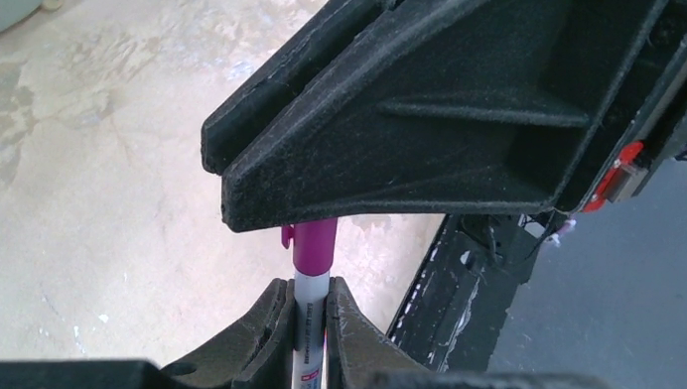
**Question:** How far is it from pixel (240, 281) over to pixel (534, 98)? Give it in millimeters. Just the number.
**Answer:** 348

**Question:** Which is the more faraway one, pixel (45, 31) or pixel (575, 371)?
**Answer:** pixel (575, 371)

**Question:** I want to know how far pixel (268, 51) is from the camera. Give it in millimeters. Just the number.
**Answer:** 486

